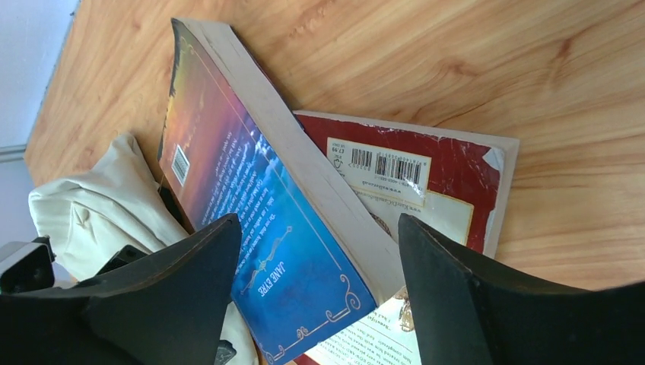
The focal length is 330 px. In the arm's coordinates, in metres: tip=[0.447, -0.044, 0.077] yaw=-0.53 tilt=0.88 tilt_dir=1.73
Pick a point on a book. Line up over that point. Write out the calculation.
Book: at (258, 220)
Where the gripper would land: (326, 211)
Gap right in the picture: about -0.054 m
Gap up in the picture: about -0.019 m
Picture right, in the arm's axes = (cos(yaw), sin(yaw)) = (cos(-0.53), sin(-0.53)) = (0.863, -0.506)
Picture up, in the arm's axes = (-sin(yaw), cos(yaw)) = (0.506, 0.863)
Move = gap right * picture right + gap up * picture up = -0.054 * (0.863, -0.506) + (-0.019) * (0.506, 0.863) = (-0.056, 0.011) m
Goal = tip + move = (0.447, -0.044) + (-0.056, 0.011) = (0.391, -0.033) m
Length of the move = sqrt((-0.056)^2 + 0.011^2) = 0.057 m
Lined up before moving (within 0.02 m)? 0.057 >= 0.02, so no
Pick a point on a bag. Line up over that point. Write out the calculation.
Bag: at (99, 213)
Where the gripper would land: (326, 211)
Gap right in the picture: about -0.290 m
Gap up in the picture: about -0.060 m
Picture right, in the arm's axes = (cos(yaw), sin(yaw)) = (cos(-0.53), sin(-0.53)) = (0.863, -0.506)
Picture up, in the arm's axes = (-sin(yaw), cos(yaw)) = (0.506, 0.863)
Move = gap right * picture right + gap up * picture up = -0.290 * (0.863, -0.506) + (-0.060) * (0.506, 0.863) = (-0.281, 0.095) m
Goal = tip + move = (0.447, -0.044) + (-0.281, 0.095) = (0.166, 0.051) m
Length of the move = sqrt((-0.281)^2 + 0.095^2) = 0.297 m
Lined up before moving (within 0.02 m)? 0.297 >= 0.02, so no
